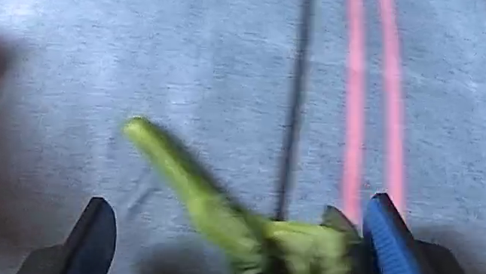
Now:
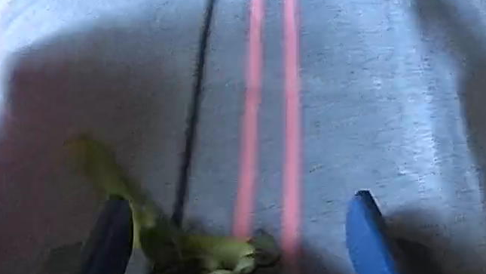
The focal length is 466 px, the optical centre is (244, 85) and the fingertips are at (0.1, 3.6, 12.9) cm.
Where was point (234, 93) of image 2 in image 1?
[339, 73]
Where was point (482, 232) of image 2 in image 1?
out of view
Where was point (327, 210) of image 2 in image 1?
[429, 195]
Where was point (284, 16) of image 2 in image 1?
[382, 9]
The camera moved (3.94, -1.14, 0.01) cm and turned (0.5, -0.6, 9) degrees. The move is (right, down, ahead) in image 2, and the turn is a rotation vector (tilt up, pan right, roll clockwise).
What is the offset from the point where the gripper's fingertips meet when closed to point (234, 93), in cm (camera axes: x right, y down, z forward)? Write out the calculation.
Same point in image 1: (339, 73)
Lens distortion: small
Corrected for the turn = (339, 73) rotated by (-0.5, 0.6, -9) degrees = (341, 62)
Parallax in x = 341 - 234 = 107 px
Pixels from centre = 341 - 244 = 97 px
Depth = (focal length · move right - pixels from centre · move ahead) / parallax = (466 · 3.94 - 97 · 0.01) / 107 = (1836.04 - 0.97) / 107 = 1835.07 / 107 = 17.2 cm
Right of the camera = (x - centre x) · depth / focal length = (234 - 244) · 17.2 / 466 = -0.4 cm
Down from the camera = (y - centre y) · depth / focal length = (93 - 85) · 17.2 / 466 = 0.3 cm
Offset = (right, down, depth) - fingertips = (-0.4, 0.3, 17.2) - (0.1, 3.6, 12.9) = (-0.5, -3.3, 4.3) cm
Is that point where the fingertips would close? no
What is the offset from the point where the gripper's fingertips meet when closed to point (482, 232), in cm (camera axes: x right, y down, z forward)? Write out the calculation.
Same point in image 1: out of view, so can't triangulate
Depth by eye ≈ 11.6 cm
Right of the camera ≈ 6.8 cm
Down from the camera ≈ 4.2 cm
Offset = (right, down, depth) - fingertips = (6.8, 4.2, 11.6) - (0.1, 3.6, 12.9) = (6.7, 0.6, -1.3) cm
Is that point where the fingertips would close? no
